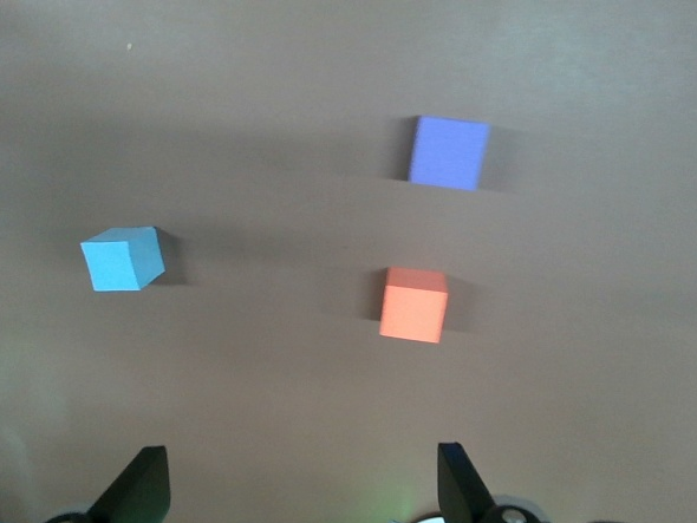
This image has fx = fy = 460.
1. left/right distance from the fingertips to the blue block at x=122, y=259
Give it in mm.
222 mm to the left
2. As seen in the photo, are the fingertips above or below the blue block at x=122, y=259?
below
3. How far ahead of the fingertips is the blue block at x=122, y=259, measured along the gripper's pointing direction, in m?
approx. 0.355 m
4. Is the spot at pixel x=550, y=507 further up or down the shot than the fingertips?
down
